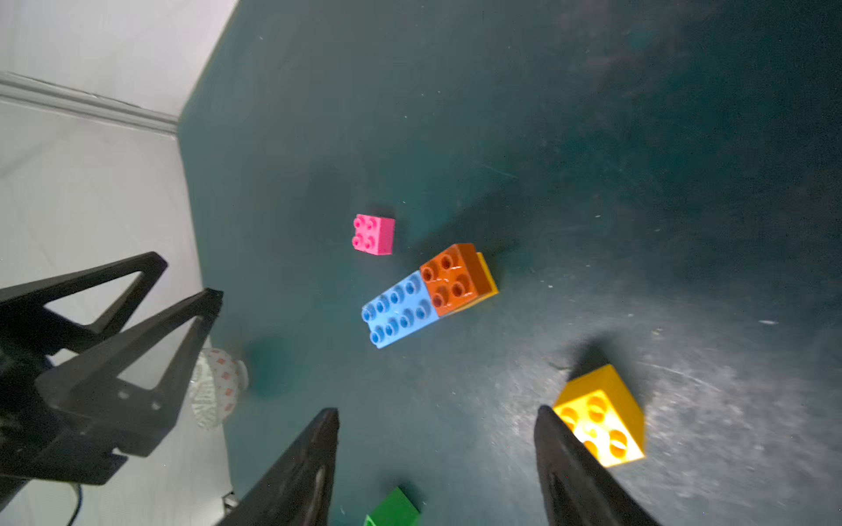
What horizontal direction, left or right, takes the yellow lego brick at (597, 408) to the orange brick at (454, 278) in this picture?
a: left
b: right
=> a
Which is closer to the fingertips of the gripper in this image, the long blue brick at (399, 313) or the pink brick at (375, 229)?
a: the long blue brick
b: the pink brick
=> a
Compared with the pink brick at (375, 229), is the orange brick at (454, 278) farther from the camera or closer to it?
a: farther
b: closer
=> b
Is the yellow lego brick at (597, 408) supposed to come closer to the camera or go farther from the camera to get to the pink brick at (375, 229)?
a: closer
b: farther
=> b
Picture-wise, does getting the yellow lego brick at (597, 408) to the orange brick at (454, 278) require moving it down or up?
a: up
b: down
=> a
